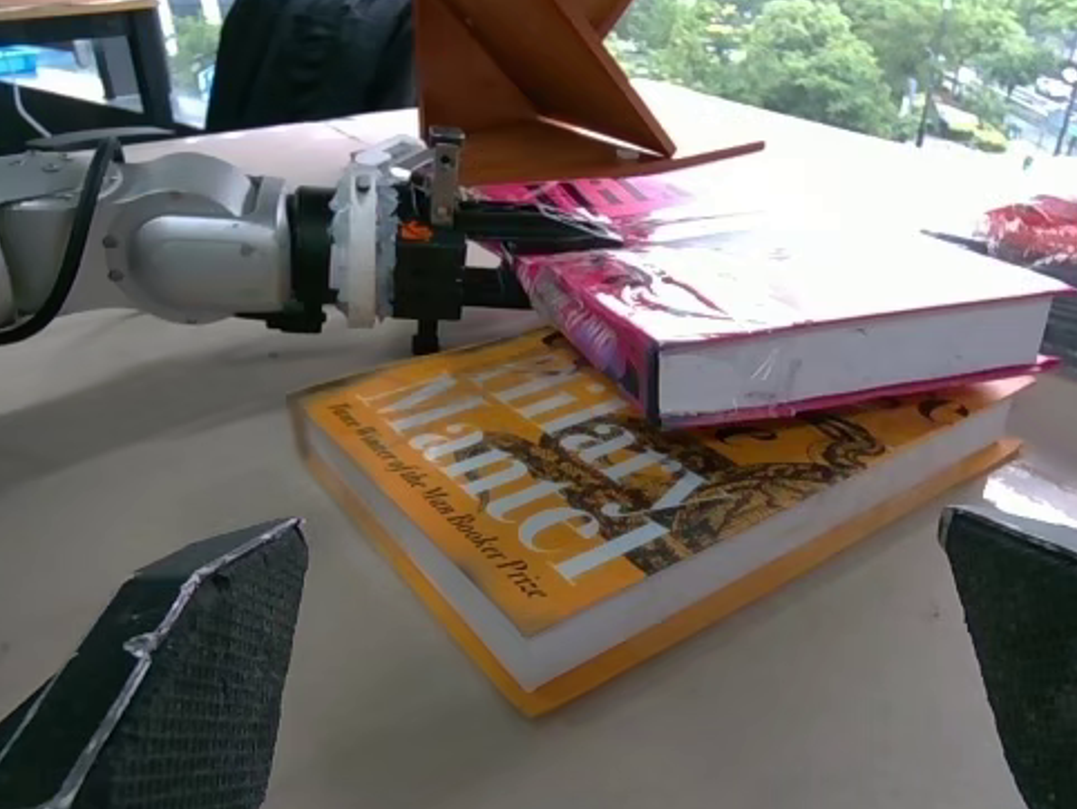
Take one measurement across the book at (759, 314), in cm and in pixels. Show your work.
Physical size ≈ 17.3 cm
Edges: (566, 334), (1064, 284)
Size in pixels = √((1064 - 566)² + (334 - 284)²) = 501 px
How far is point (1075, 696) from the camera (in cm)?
7.6
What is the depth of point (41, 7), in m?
1.316
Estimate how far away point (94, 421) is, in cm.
36.0
